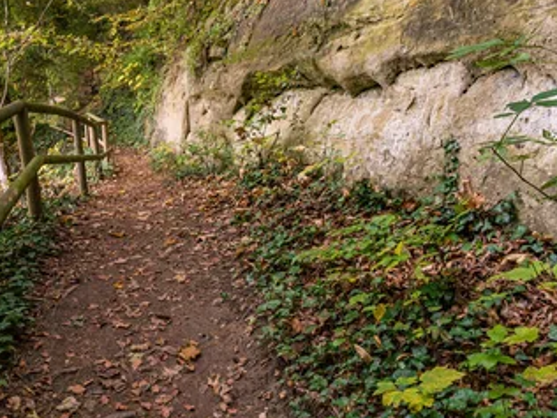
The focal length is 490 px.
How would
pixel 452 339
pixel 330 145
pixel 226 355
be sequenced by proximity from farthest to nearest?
pixel 330 145, pixel 226 355, pixel 452 339

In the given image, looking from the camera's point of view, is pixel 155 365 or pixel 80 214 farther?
pixel 80 214

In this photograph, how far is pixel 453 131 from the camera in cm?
467

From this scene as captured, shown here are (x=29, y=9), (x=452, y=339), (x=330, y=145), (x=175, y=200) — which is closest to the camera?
(x=452, y=339)

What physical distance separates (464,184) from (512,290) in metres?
1.23

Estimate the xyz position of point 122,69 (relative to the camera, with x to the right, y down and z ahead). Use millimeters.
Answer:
(-4662, -4130, 13906)

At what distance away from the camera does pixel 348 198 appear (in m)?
5.39

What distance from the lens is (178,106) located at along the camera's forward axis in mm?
11432

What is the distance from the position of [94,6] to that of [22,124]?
10.8 metres

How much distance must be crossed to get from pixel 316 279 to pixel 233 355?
96 cm

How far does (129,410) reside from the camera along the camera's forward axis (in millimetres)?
3251

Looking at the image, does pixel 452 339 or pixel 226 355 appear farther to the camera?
pixel 226 355

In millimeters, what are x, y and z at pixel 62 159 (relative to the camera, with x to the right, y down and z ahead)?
(-2948, -672, 6298)

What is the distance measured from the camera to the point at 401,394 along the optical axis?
2.50 meters

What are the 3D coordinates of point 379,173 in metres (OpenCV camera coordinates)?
(1.04, -0.38, 5.29)

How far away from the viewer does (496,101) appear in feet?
14.3

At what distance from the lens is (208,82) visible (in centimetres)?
970

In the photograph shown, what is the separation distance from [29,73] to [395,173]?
12091mm

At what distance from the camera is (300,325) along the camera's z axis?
377cm

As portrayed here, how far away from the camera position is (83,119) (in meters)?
8.25

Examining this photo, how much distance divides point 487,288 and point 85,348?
3.05 metres

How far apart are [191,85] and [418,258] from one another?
317 inches
